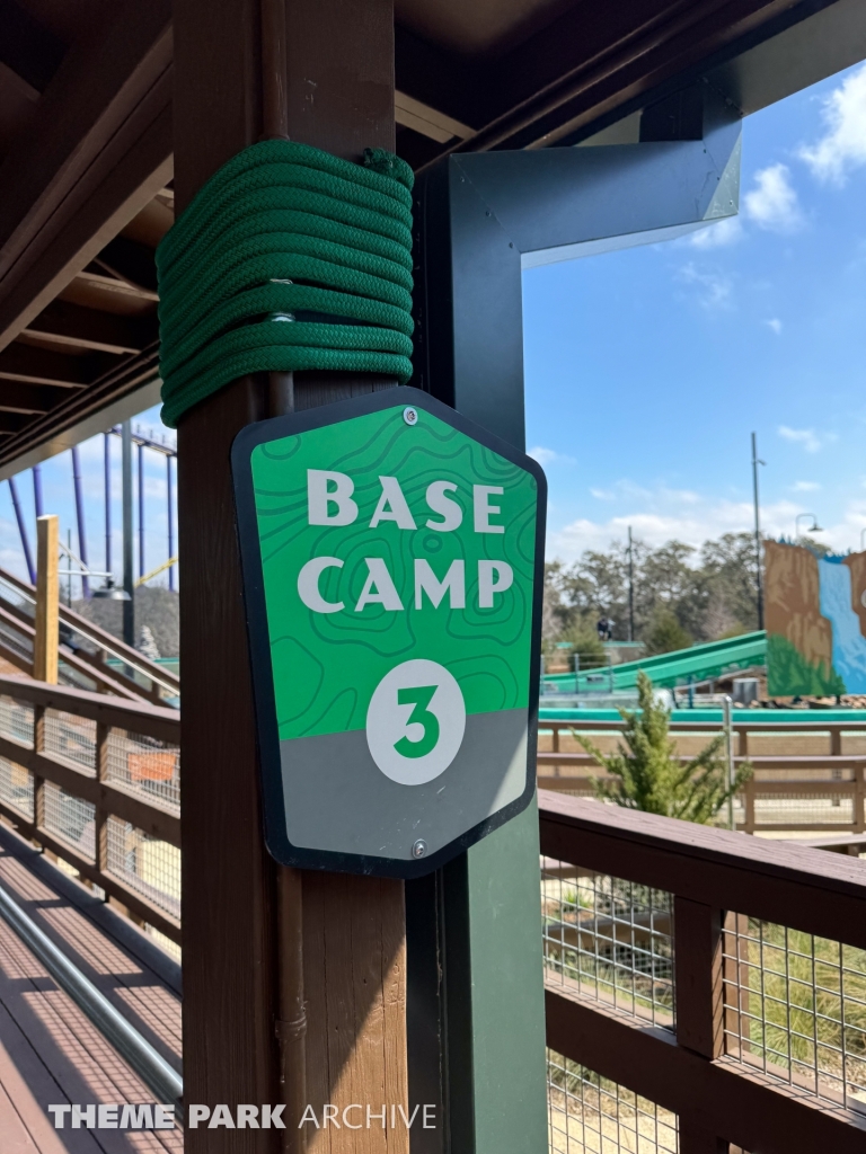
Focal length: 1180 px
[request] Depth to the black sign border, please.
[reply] The distance from the camera to the black sign border is 105.5 centimetres.
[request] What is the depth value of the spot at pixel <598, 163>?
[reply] The camera sees the spot at pixel <598, 163> at a depth of 151.6 centimetres.
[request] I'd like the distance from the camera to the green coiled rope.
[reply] The camera's distance to the green coiled rope comes out to 108.2 centimetres.
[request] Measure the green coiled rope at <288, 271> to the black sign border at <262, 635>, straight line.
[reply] The vector from the green coiled rope at <288, 271> to the black sign border at <262, 635> has a length of 33.4 centimetres.
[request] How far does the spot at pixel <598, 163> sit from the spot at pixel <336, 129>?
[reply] The real-world distance between the spot at pixel <336, 129> and the spot at pixel <598, 163> is approximately 48.1 centimetres.
